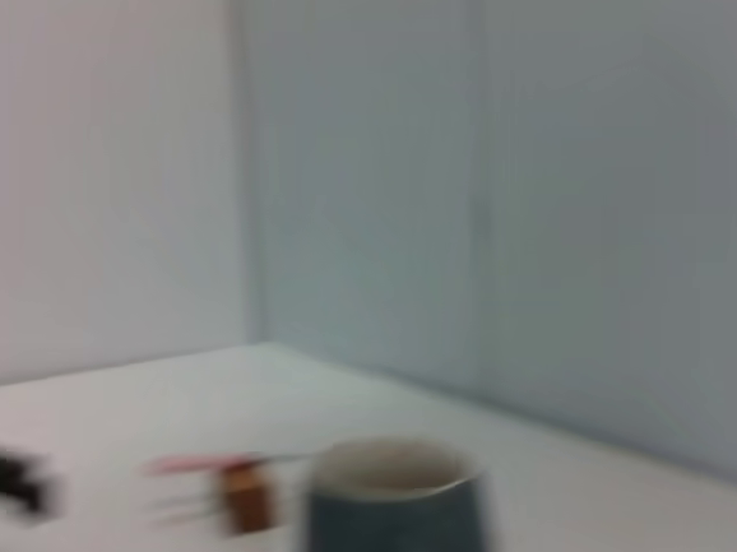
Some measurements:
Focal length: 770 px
**From the camera's point of view, which is nearer: the cup at [393, 516] or the spot at [430, 362]?**
cup at [393, 516]

**What's the spatial distance between the spot at [253, 414] and the cup at [393, 516] in mm? Number only.**
428

**Depth to the spot at [12, 119], please. I need it in mm. Number only.**
829

